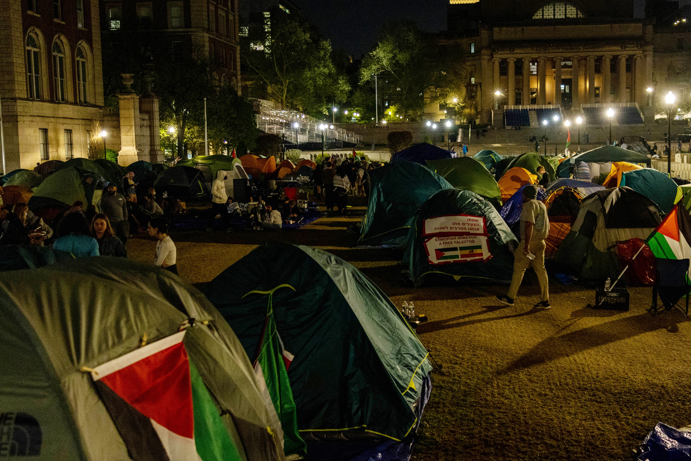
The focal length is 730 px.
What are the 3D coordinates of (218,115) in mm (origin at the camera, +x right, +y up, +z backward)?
(-7992, 7323, -46921)

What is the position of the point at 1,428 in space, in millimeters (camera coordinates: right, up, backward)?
(-1543, -893, -3414)

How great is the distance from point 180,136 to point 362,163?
74.8ft

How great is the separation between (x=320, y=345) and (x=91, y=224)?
16.4 feet

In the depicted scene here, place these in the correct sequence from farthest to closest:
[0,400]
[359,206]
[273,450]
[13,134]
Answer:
[13,134]
[359,206]
[273,450]
[0,400]

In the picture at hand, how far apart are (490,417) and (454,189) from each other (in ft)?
19.4

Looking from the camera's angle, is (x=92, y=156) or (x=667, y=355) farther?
(x=92, y=156)

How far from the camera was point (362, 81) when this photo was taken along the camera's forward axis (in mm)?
70326

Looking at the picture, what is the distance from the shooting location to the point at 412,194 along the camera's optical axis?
15.9m

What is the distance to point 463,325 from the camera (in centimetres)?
947

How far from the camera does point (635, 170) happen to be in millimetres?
16292

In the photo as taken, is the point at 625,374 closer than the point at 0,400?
No

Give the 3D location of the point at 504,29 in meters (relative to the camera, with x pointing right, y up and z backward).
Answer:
(16.85, 21.36, -75.96)

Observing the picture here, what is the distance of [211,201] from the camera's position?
24683mm

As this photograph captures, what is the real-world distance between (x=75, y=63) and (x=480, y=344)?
124ft

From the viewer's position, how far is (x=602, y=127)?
64.5m

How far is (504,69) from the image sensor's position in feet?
252

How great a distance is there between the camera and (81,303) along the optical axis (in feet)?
12.4

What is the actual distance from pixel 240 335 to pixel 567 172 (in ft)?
66.3

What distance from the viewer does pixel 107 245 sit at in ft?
30.6

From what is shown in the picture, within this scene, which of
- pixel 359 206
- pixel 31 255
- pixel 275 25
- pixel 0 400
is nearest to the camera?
pixel 0 400

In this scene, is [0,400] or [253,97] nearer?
[0,400]

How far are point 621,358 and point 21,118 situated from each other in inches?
1351
